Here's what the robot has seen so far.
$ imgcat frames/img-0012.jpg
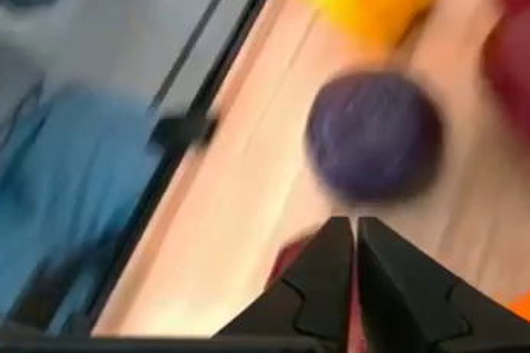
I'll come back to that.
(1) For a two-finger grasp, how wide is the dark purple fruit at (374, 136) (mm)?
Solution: 56
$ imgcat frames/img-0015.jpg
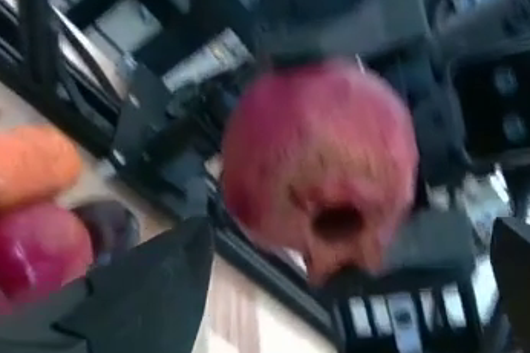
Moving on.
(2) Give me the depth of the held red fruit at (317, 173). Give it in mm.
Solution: 95
